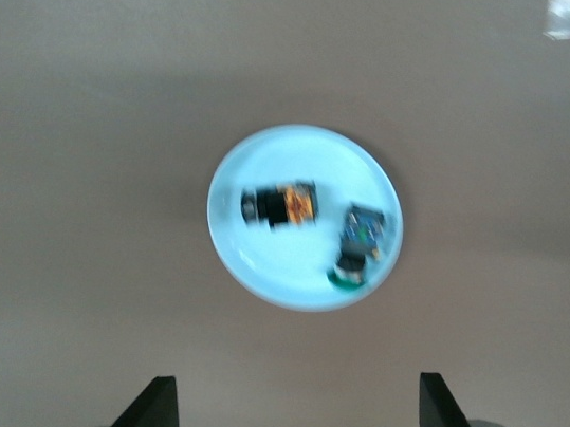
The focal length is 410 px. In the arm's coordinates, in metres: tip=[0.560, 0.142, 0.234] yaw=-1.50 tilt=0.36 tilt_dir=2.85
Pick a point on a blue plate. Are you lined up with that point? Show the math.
Blue plate: pixel (282, 262)
Spot straight below the gripper: (349, 187)
Gap right in the picture ≈ -0.068 m
Gap up in the picture ≈ -0.081 m
Picture right, in the arm's axes = (cos(yaw), sin(yaw)) = (cos(-1.50), sin(-1.50)) = (0.071, -0.997)
Picture up, in the arm's axes = (-sin(yaw), cos(yaw)) = (0.997, 0.071)
Move = gap right × picture right + gap up × picture up = -0.068 × (0.071, -0.997) + (-0.081) × (0.997, 0.071) = (-0.086, 0.062) m
Target = tip + move = (0.560, 0.142) + (-0.086, 0.062) = (0.474, 0.204) m
Length of the move = √((-0.086)² + 0.062²) = 0.106 m
Lined up (within 0.02 m)? 0.106 ≥ 0.02, so no
